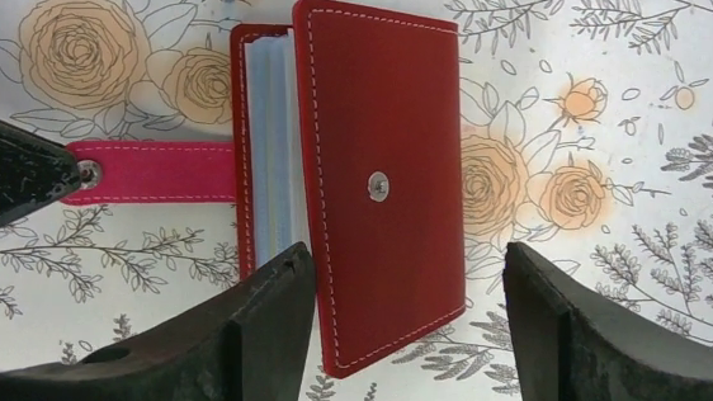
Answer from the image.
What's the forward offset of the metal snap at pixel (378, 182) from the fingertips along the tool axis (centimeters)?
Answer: Ignoring sideways offset, the metal snap at pixel (378, 182) is ahead of the fingertips along the approach axis by 1.9 cm.
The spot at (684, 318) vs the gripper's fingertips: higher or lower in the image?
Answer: In the image, the spot at (684, 318) appears lower than the gripper's fingertips.
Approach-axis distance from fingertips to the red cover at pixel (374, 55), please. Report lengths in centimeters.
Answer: To be level with the red cover at pixel (374, 55), the gripper must still advance 4.5 cm.
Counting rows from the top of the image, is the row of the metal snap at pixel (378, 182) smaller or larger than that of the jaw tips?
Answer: The row number is smaller for the metal snap at pixel (378, 182).
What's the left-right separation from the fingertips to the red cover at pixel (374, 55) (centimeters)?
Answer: Centering the tool tip on the red cover at pixel (374, 55) calls for a sideways translation of 1.0 cm left.
